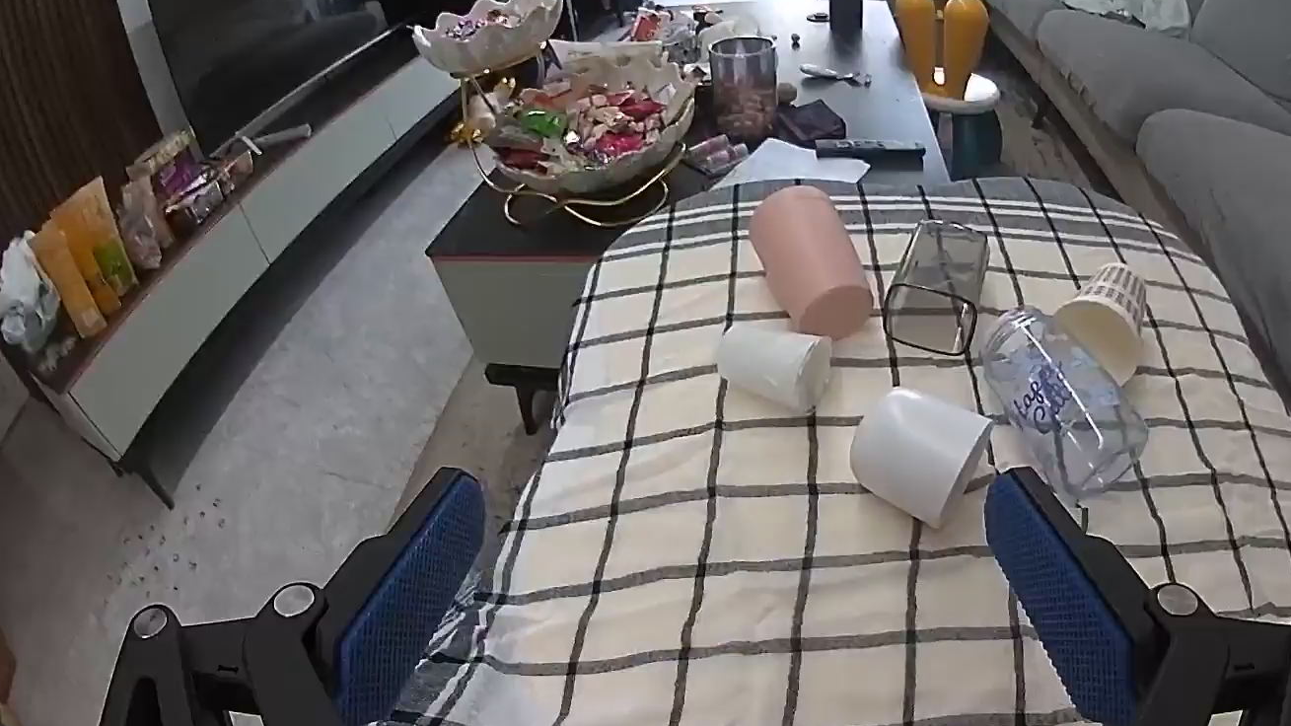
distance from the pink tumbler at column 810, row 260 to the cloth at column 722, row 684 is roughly 0.28 m
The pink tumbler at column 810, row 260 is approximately 0.07 m in width.
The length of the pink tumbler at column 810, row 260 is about 0.12 m.
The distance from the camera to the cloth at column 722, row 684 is 0.26 m.
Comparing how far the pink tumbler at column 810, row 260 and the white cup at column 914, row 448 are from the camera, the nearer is the white cup.
